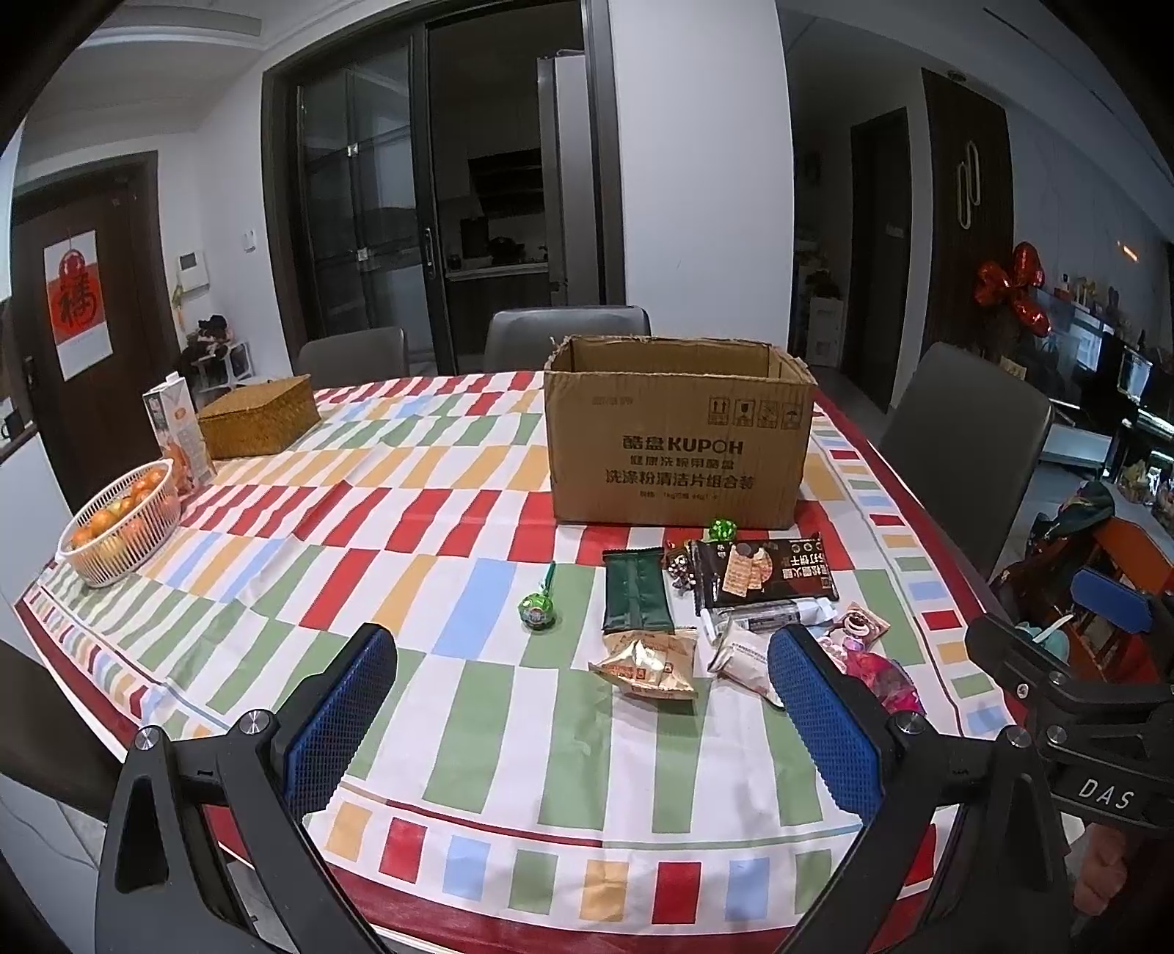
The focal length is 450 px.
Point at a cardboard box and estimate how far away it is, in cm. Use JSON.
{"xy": [674, 432], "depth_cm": 37.2}
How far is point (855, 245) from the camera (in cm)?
262.7
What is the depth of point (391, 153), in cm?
132.2
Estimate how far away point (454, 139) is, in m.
2.780
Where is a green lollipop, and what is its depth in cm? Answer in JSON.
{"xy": [536, 610], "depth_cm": 32.5}
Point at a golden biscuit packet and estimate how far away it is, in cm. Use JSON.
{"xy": [650, 664], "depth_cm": 25.9}
